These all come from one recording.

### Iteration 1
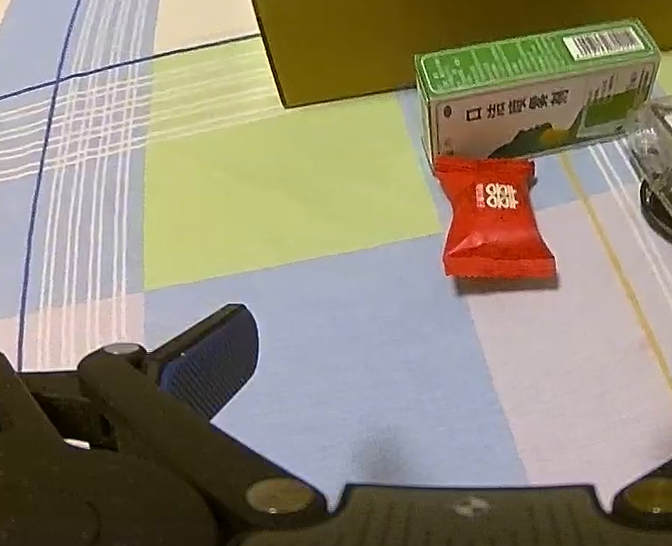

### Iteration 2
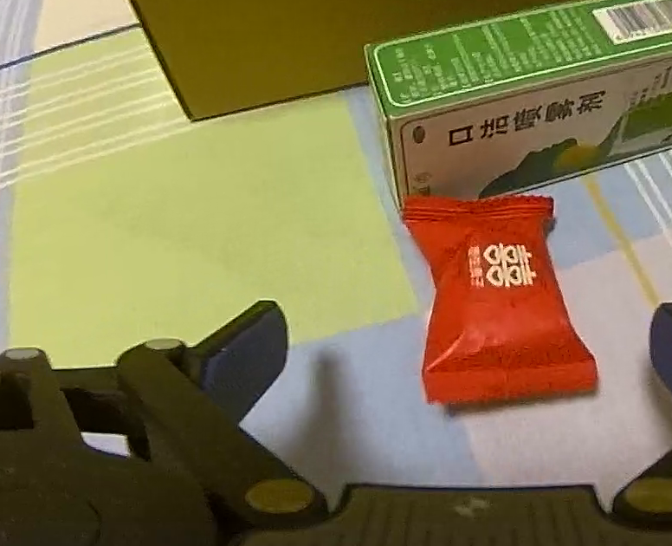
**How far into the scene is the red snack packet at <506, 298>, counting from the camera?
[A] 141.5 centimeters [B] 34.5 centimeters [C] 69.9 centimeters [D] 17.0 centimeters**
D

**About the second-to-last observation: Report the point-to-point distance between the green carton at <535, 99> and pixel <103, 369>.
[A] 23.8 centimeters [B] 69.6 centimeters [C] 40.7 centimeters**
A

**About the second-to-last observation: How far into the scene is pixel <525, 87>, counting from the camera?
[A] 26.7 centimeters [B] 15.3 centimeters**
A

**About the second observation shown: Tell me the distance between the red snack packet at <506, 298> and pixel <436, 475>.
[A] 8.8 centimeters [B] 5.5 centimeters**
B

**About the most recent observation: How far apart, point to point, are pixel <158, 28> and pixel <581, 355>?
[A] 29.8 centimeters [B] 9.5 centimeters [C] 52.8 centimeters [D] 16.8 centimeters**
D

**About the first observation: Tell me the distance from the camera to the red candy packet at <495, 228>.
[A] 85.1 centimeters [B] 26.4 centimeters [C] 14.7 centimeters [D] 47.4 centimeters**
B

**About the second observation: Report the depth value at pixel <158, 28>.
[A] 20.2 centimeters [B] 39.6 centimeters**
A

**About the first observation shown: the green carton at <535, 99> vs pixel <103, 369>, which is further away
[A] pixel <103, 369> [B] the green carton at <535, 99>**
B

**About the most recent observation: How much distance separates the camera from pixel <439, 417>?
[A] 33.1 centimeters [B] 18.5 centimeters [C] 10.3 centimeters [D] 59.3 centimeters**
B

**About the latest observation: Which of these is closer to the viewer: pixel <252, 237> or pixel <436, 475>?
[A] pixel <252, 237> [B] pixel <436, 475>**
B

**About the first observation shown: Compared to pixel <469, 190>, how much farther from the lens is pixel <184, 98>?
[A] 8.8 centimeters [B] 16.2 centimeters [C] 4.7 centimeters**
A

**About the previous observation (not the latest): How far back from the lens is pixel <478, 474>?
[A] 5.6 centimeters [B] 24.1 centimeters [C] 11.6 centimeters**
B

